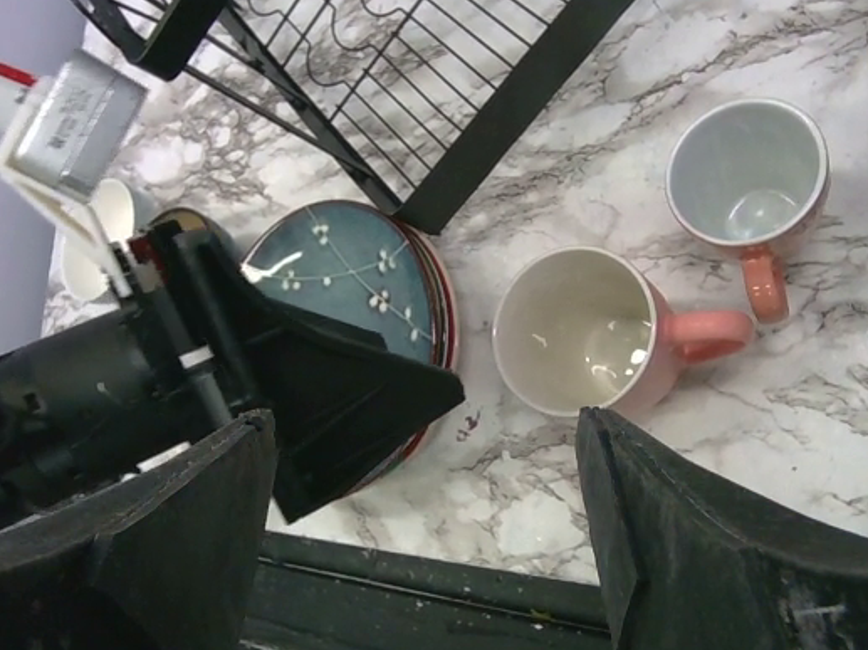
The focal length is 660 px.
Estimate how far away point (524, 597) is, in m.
0.412
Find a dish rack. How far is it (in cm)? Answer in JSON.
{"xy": [410, 51], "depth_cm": 52.6}
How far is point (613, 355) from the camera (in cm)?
38.5
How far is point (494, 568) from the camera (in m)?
0.426
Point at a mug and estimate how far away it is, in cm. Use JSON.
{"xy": [749, 165], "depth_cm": 33.8}
